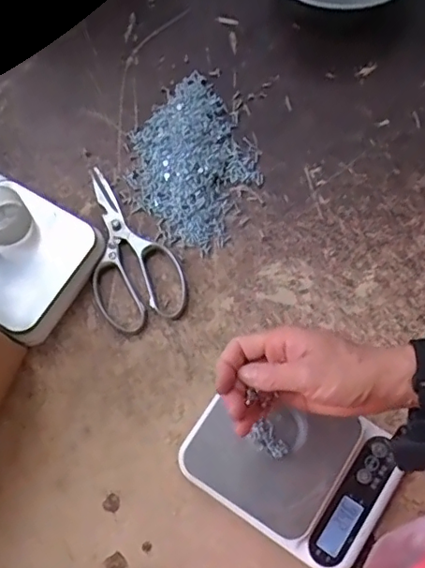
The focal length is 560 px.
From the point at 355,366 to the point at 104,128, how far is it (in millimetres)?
454

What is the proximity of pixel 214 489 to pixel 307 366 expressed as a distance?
0.585ft

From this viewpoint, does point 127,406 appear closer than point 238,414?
No

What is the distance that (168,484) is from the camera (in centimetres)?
55.5

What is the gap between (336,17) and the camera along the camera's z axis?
725mm

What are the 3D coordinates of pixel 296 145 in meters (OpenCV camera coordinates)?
(0.103, -0.169, 0.696)

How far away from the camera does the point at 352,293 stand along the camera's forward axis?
61.7cm

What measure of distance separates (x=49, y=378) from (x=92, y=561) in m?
0.187

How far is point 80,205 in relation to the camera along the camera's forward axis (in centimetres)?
66.8

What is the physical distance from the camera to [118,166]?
0.683 meters

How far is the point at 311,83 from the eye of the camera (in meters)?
0.723

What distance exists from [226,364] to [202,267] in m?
0.196

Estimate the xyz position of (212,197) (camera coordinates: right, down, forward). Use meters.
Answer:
(0.000, -0.100, 0.658)

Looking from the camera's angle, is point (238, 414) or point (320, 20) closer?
point (238, 414)

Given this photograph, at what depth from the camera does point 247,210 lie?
25.82 inches

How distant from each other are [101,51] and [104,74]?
0.035 meters

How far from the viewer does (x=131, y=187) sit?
67.1 centimetres

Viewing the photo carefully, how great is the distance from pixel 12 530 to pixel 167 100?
0.512 m

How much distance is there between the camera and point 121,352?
60.1 centimetres

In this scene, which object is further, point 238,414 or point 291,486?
point 291,486

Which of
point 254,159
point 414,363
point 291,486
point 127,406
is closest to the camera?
point 414,363

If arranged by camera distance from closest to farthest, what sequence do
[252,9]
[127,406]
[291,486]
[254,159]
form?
[291,486], [127,406], [254,159], [252,9]

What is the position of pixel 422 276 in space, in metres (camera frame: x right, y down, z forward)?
(0.234, -0.009, 0.621)
